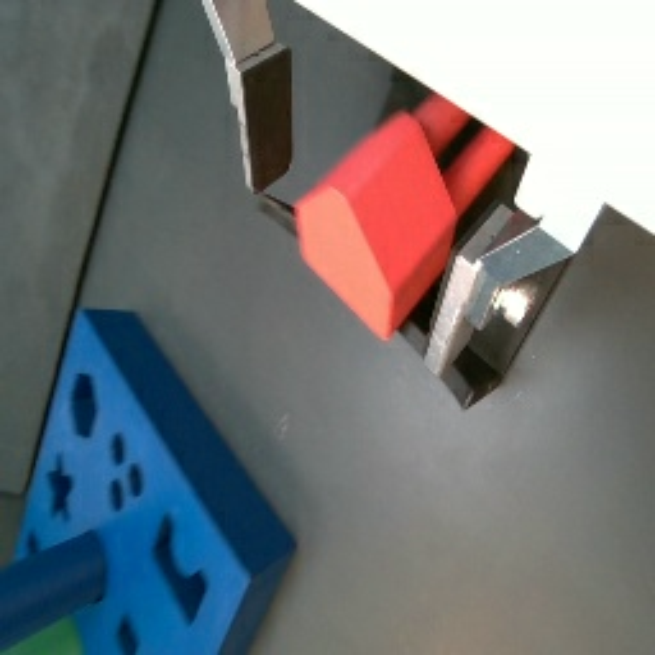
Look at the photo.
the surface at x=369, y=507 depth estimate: 24.5 centimetres.
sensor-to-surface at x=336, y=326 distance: 26.0 centimetres.
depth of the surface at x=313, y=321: 26.9 centimetres.
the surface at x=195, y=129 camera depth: 33.3 centimetres.
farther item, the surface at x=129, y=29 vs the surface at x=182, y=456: The surface at x=129, y=29.
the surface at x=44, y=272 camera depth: 40.8 centimetres.
